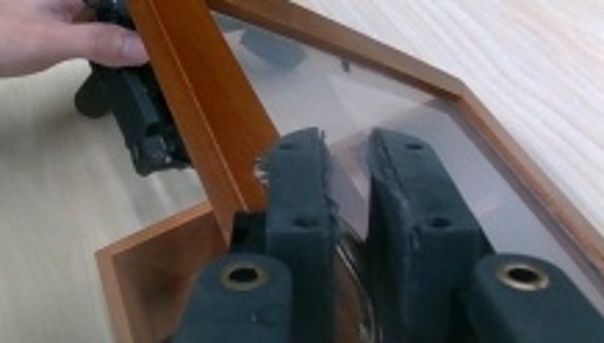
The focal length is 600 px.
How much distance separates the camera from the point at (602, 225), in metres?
Approximately 0.317 m
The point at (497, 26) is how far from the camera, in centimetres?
Approximately 40.8 cm
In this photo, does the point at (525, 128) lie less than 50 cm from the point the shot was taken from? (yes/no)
Yes
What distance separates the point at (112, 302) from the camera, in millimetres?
Approximately 274 mm
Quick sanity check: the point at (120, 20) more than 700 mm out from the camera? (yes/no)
No
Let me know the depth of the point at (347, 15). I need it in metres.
Approximately 0.435 m
